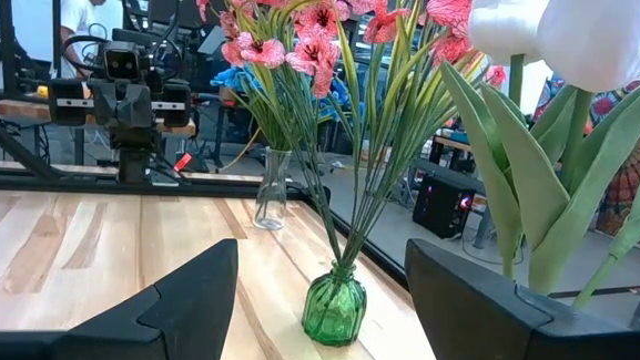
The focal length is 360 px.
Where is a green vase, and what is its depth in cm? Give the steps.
Pixel: (336, 298)
Endpoints: (326, 345), (344, 267)
Apparent size = sqrt((344 - 326)**2 + (345 - 267)**2) = 80 px
Actual size ~ 8.3 cm
Depth = focal length * actual size / apparent size = 360 * 8.3 / 80 = 37.4 cm
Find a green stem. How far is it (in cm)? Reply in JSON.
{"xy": [518, 59], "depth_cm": 14.1}
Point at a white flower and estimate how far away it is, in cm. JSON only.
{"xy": [595, 32], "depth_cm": 9.7}
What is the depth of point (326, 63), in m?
0.260
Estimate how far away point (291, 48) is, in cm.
28.8
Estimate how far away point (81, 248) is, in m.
0.476
